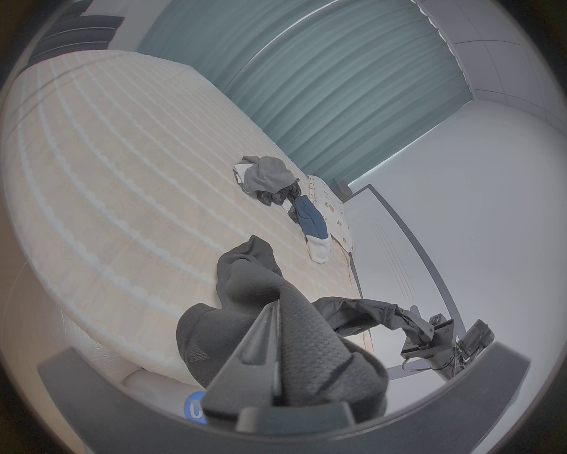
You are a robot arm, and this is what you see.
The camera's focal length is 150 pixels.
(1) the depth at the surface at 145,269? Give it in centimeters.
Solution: Approx. 18.3 cm
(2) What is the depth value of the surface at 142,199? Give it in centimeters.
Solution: Approx. 22.4 cm
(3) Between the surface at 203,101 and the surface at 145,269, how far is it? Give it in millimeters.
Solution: Approx. 888 mm
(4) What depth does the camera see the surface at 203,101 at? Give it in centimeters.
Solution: Approx. 62.5 cm
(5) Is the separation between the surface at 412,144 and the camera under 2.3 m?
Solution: Yes
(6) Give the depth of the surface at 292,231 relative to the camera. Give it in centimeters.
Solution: Approx. 60.8 cm
